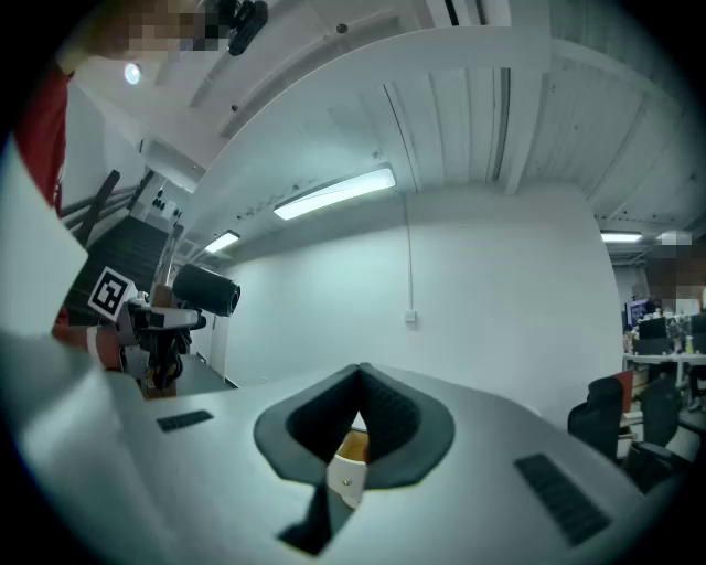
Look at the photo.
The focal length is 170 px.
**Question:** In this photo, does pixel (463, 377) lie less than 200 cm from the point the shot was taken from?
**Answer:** yep

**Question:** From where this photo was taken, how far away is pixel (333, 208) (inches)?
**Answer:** 79.4 in.

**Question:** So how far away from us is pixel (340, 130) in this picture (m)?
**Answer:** It's about 1.063 m away.

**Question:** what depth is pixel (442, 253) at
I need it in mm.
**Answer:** Roughly 1342 mm.

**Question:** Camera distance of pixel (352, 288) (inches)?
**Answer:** Roughly 64.2 in.

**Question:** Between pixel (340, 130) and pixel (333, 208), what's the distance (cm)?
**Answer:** Straight line: 100.2 cm.

